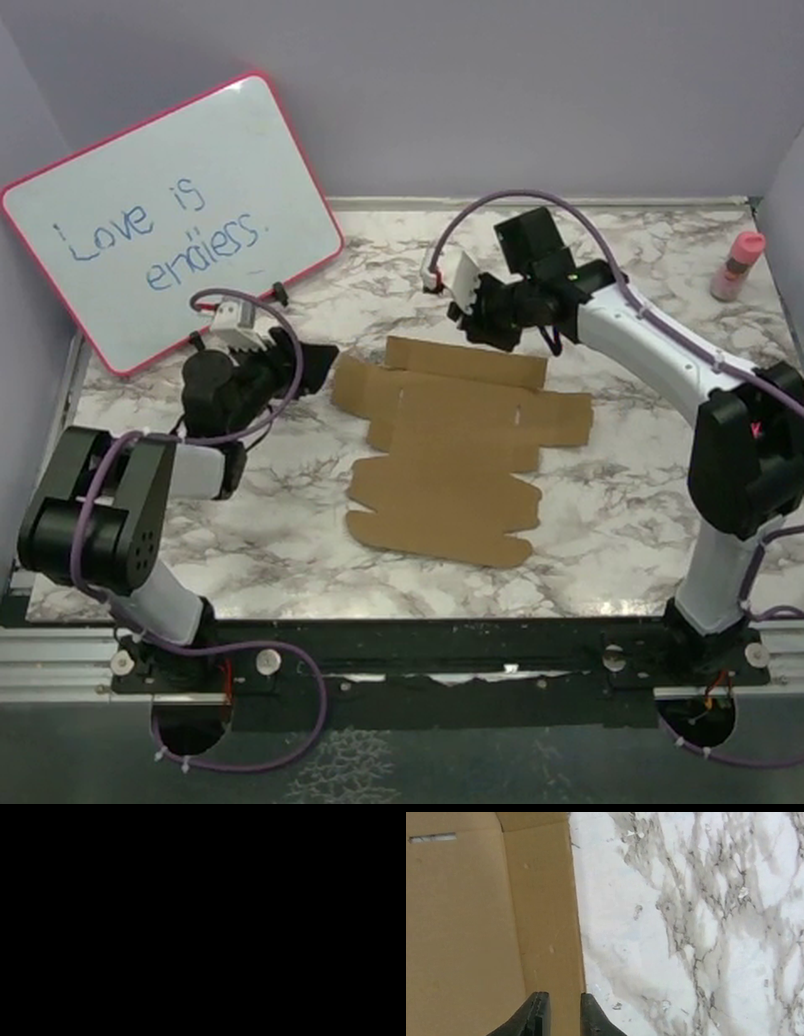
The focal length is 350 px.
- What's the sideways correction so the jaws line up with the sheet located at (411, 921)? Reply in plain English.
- The left/right gap between the gripper fingers and the sheet located at (411, 921) measures 10.8 centimeters to the left.
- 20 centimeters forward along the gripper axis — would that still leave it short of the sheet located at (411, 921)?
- nope
